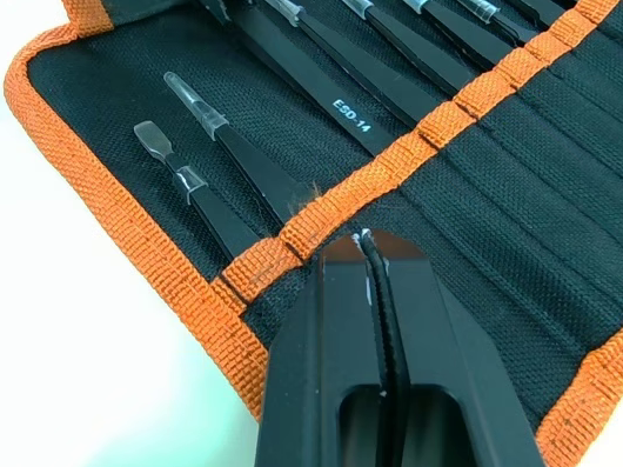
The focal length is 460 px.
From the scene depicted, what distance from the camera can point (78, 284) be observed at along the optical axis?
107 mm

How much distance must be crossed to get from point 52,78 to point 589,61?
0.520 feet

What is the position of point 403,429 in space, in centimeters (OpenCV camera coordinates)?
(1.2, 2.6, 6.2)

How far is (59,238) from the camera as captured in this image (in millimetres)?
112

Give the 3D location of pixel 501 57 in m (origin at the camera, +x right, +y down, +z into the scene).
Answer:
(0.057, -0.053, 0.135)

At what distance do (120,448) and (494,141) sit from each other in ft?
0.376

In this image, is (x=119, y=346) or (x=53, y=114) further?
(x=53, y=114)

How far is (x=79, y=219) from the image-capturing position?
0.114 m

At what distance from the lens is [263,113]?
0.423 feet

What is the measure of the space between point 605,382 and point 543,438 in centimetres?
2.0

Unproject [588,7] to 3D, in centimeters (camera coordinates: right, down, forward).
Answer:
(9.0, -7.3, 14.5)

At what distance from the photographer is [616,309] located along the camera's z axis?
10.6 centimetres

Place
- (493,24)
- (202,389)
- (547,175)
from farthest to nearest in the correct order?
1. (493,24)
2. (547,175)
3. (202,389)

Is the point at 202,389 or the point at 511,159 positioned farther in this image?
the point at 511,159

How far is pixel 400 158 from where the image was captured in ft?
0.396

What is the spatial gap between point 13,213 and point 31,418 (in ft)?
0.161

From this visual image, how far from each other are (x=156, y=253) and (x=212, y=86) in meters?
0.052

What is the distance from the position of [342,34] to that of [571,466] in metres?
0.127

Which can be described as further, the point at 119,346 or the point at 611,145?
the point at 611,145

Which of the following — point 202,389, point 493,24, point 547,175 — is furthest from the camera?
point 493,24

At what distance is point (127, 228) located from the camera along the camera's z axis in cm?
11.3

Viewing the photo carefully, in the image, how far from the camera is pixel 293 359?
2.57 inches

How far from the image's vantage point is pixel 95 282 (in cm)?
10.7
